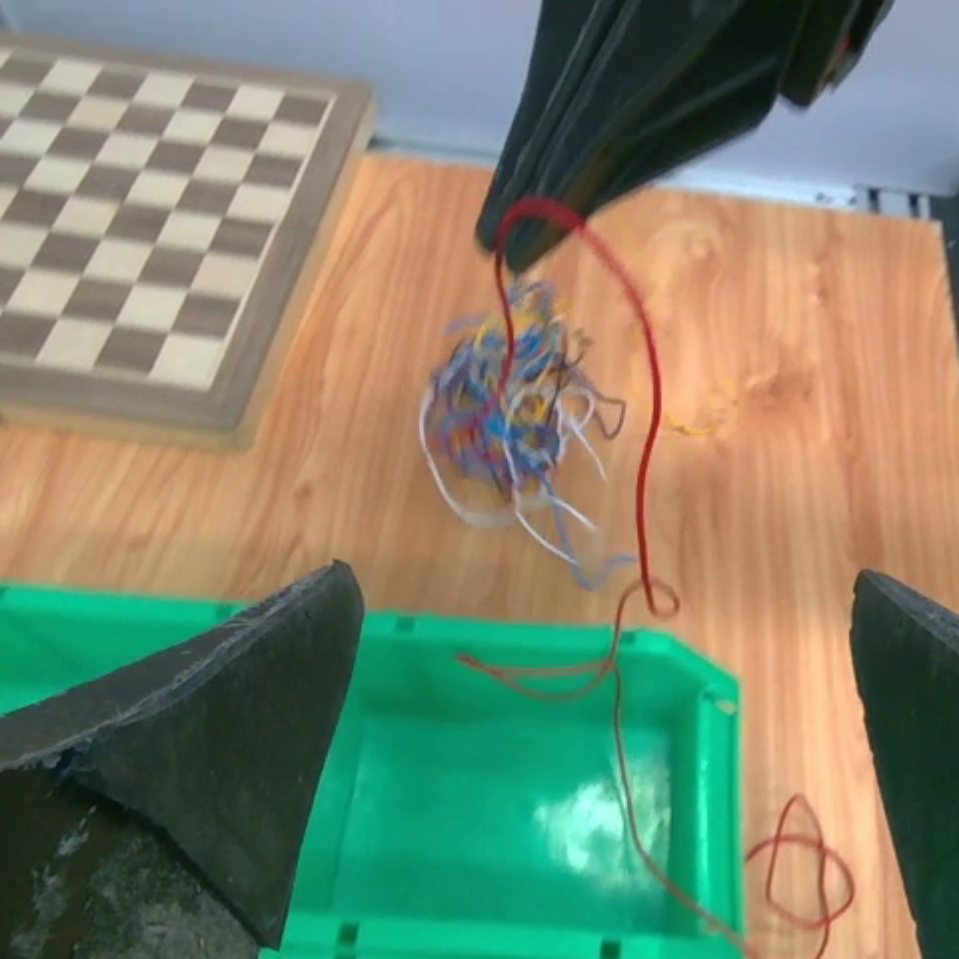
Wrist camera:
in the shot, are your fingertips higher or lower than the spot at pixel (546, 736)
higher
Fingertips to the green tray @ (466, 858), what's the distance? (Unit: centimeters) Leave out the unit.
27.2
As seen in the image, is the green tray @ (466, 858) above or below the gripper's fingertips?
below
